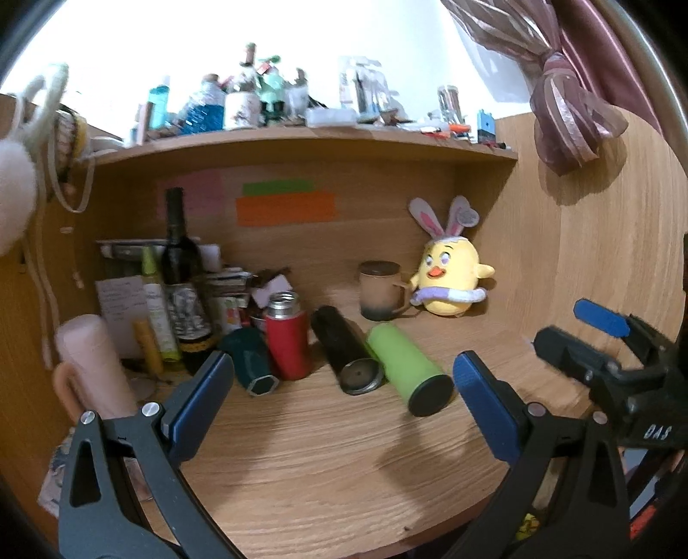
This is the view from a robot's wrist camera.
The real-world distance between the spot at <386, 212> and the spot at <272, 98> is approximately 352 mm.
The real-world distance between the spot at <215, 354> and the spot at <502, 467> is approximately 296 mm.
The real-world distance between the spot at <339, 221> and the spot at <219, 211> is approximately 256 mm.
